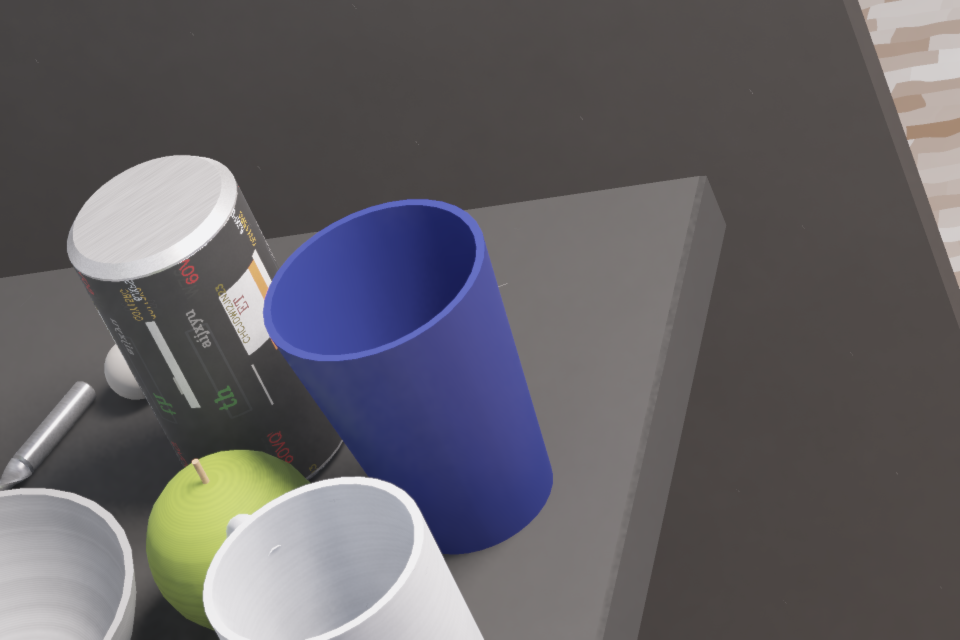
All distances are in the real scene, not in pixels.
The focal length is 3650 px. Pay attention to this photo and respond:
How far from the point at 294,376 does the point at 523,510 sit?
104 mm

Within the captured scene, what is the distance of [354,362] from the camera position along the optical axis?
1229 mm

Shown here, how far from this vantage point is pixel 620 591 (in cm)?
127.1

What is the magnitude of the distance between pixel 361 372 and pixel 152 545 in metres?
0.112

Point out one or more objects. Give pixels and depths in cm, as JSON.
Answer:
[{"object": "cup", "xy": [425, 384], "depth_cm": 124.0}, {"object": "mug", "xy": [335, 570], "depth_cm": 122.6}]

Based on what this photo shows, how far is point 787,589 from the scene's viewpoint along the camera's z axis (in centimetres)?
186.8

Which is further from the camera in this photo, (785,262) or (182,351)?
(785,262)

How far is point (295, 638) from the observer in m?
1.230

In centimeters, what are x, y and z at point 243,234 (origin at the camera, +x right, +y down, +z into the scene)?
(-8.5, -3.1, 130.7)

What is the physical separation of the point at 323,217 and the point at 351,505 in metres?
0.556

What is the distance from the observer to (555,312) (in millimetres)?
1387

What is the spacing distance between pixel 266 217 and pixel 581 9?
0.214 meters

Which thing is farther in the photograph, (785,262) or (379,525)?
(785,262)

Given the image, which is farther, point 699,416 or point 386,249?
point 699,416

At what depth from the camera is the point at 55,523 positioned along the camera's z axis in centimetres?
133.9

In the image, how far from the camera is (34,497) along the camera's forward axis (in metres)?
1.338

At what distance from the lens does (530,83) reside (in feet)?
5.475

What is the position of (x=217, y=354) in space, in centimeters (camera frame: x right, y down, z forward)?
(-9.5, 1.2, 131.4)
